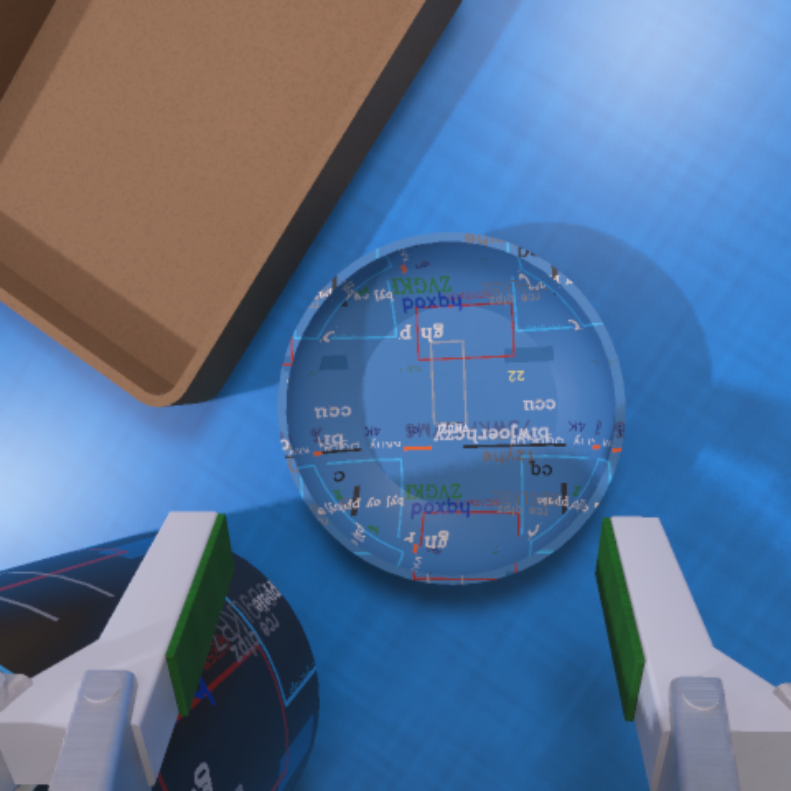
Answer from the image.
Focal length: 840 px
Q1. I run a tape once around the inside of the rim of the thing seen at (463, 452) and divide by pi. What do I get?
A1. 8.4 cm

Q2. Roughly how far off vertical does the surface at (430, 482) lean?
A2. 90°

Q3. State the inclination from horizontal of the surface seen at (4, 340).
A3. 0°

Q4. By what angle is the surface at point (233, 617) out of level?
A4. 87°

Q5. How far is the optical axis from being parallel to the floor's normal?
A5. 13°

